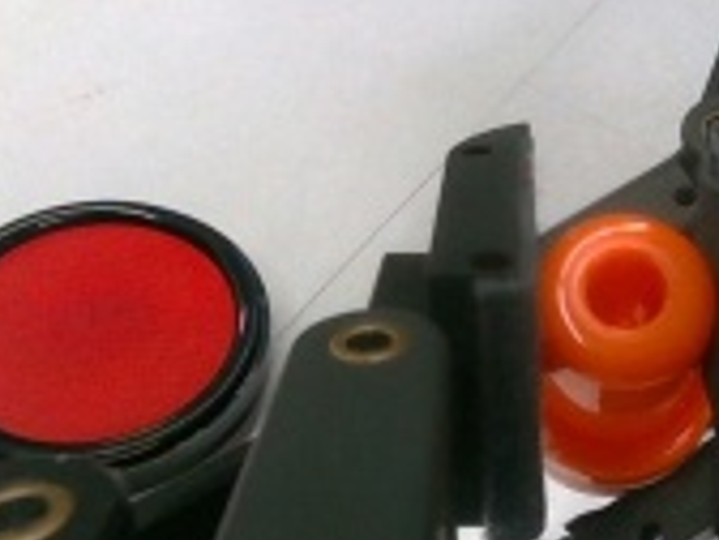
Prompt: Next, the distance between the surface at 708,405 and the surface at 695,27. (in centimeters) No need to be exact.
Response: 24 cm

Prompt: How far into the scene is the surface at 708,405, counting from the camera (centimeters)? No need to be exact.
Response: 10 cm

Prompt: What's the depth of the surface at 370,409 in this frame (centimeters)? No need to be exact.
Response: 7 cm

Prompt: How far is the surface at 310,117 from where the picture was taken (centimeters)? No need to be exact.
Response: 27 cm

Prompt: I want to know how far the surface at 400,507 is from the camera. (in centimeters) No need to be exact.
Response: 6 cm

